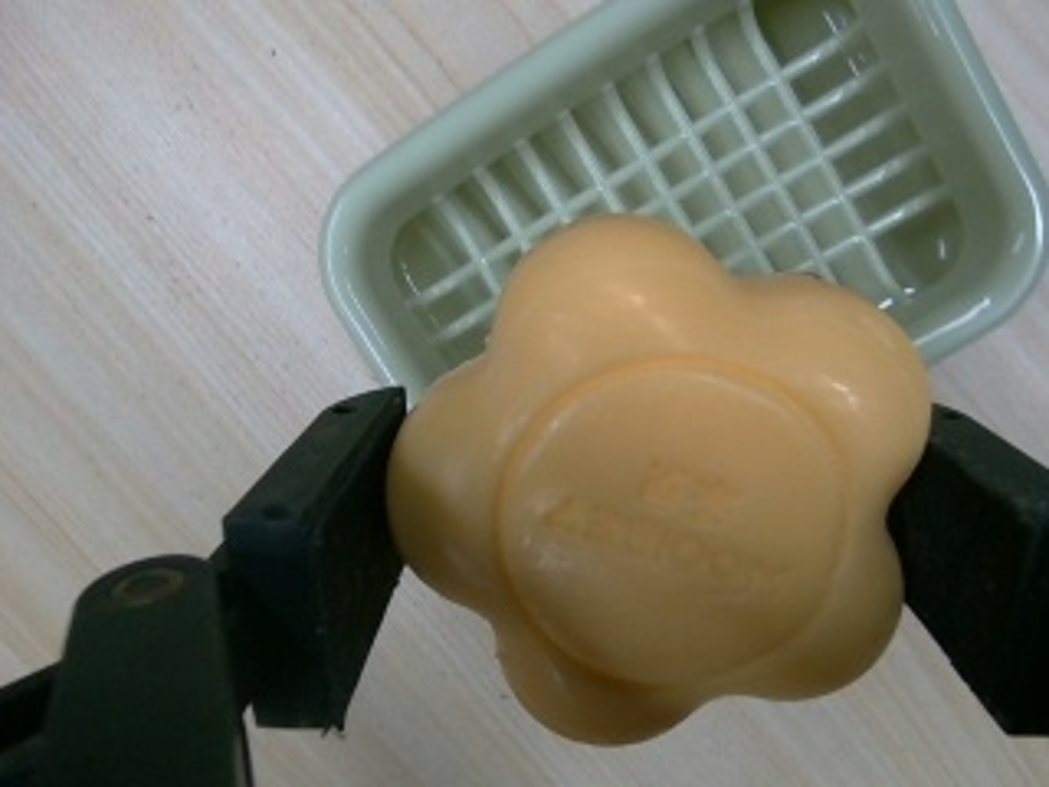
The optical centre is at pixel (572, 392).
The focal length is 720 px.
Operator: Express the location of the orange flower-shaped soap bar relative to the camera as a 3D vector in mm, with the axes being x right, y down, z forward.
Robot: (8, 7, 71)
